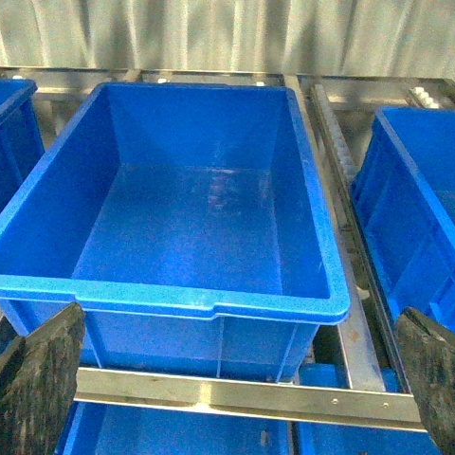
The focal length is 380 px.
I'm aiming for the empty box at [154, 301]: left or right from here?

Left.

Would the hand remain short of the empty box at [154, 301] following a 0.3 meters forward move along its axis?

No.

